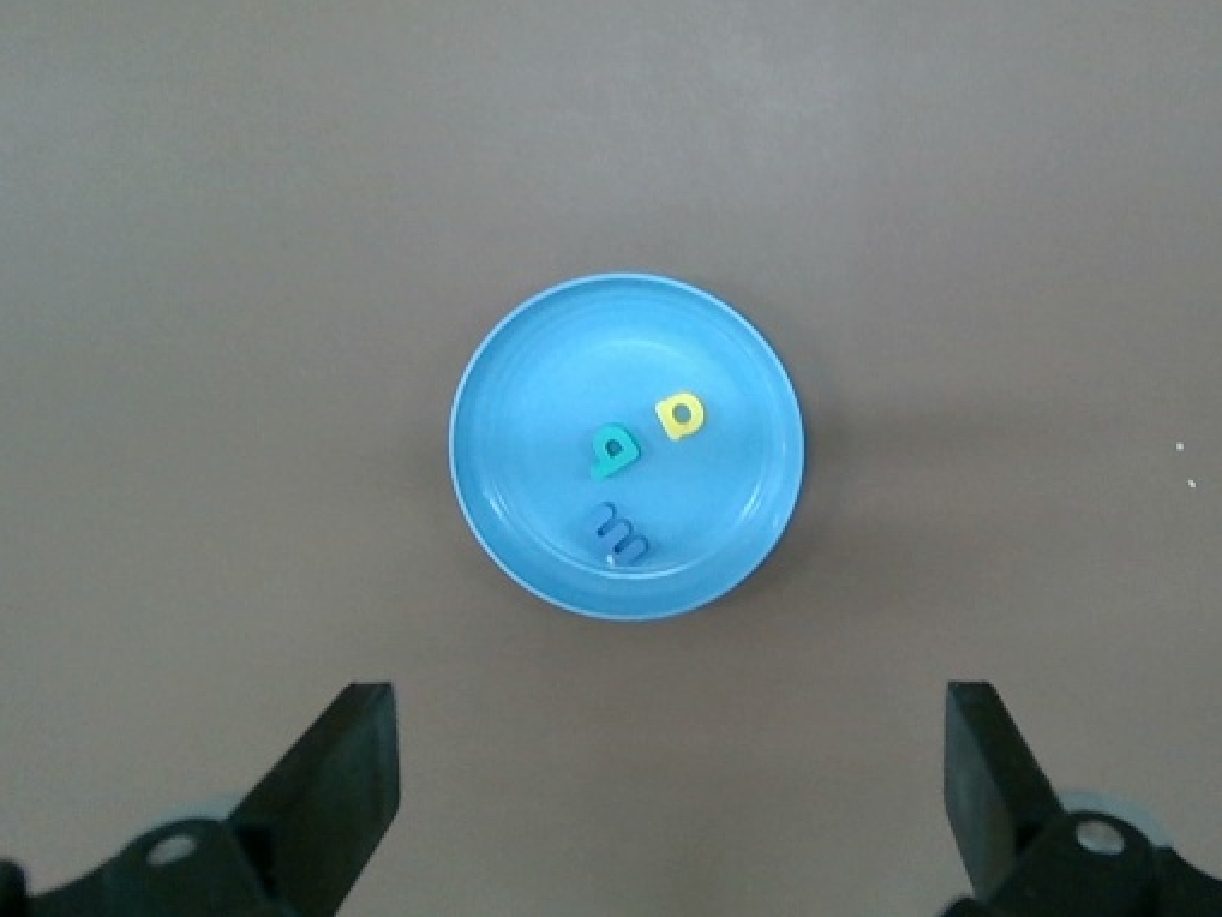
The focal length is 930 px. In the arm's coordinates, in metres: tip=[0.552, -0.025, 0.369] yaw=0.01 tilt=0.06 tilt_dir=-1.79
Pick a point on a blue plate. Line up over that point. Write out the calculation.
Blue plate: at (500, 483)
Going straight down, the gripper lands at: (724, 364)
Gap right in the image: about -0.129 m
Gap up in the image: about -0.066 m
Image right, in the arm's axes = (cos(yaw), sin(yaw)) = (cos(0.01), sin(0.01)) = (1.000, 0.010)
Image up, in the arm's axes = (-sin(yaw), cos(yaw)) = (-0.010, 1.000)
Move = gap right * image right + gap up * image up = -0.129 * (1.000, 0.010) + (-0.066) * (-0.010, 1.000) = (-0.128, -0.067) m
Target = tip + move = (0.552, -0.025) + (-0.128, -0.067) = (0.424, -0.092) m
Distance to move = sqrt((-0.128)^2 + (-0.067)^2) = 0.144 m
Already lined up (within 0.02 m)? 0.144 >= 0.02, so no
